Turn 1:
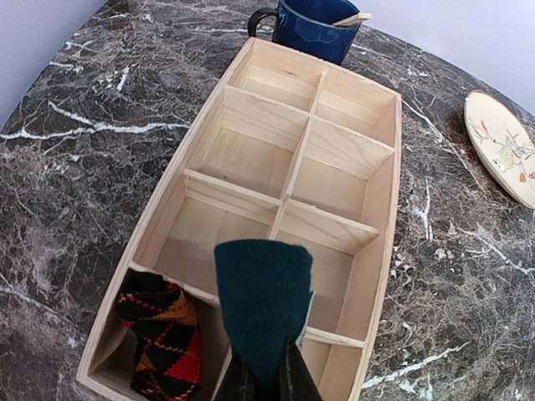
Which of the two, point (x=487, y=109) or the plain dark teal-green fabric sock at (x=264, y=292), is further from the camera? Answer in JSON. {"answer": "point (x=487, y=109)"}
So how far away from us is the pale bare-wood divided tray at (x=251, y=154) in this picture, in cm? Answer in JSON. {"answer_cm": 25.4}
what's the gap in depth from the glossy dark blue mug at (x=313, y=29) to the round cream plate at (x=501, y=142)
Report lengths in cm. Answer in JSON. {"answer_cm": 9.2}
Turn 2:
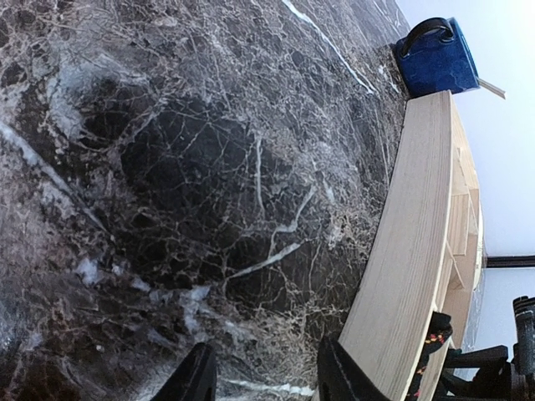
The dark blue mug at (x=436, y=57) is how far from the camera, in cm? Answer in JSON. {"answer_cm": 23.7}
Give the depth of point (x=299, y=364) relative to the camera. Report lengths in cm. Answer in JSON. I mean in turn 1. {"answer_cm": 7.1}
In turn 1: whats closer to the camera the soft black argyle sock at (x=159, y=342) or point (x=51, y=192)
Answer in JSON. {"answer": "soft black argyle sock at (x=159, y=342)"}
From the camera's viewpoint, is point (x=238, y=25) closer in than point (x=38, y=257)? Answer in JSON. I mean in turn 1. {"answer": false}
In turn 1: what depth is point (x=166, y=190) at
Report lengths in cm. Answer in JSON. {"answer_cm": 17.4}
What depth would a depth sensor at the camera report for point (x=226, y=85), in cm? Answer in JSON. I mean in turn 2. {"answer_cm": 12.6}
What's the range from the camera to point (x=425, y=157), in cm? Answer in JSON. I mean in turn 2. {"answer_cm": 21.9}
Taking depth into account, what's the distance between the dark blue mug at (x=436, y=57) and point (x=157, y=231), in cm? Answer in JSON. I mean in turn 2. {"answer_cm": 30.8}
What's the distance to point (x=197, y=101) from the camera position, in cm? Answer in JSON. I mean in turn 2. {"answer_cm": 11.6}
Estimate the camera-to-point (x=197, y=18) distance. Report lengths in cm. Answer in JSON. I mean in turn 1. {"answer_cm": 33.7}
